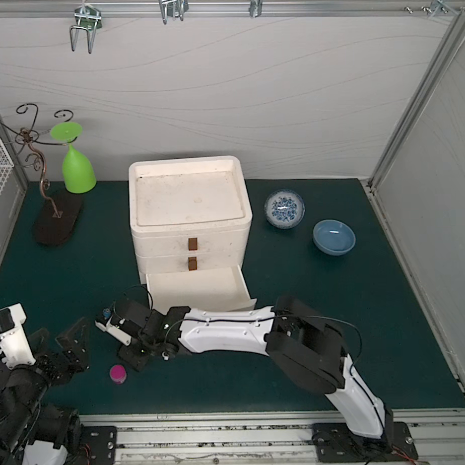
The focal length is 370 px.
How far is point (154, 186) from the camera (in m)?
0.901
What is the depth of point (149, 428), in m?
0.777
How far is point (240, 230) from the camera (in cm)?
83.3
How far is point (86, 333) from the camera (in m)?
0.607
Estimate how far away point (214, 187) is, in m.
0.904
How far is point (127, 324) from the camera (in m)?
0.684
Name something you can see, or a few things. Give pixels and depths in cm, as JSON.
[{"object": "pink paint can", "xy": [118, 373], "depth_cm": 81.9}, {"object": "small blue patterned bowl", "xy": [285, 209], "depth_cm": 114.0}, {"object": "plain blue bowl", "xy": [335, 237], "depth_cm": 107.6}, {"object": "green upturned wine glass", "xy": [78, 176], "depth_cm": 94.5}, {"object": "dark metal glass rack", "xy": [51, 226], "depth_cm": 110.1}, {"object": "aluminium base rail", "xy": [226, 442], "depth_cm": 76.3}]
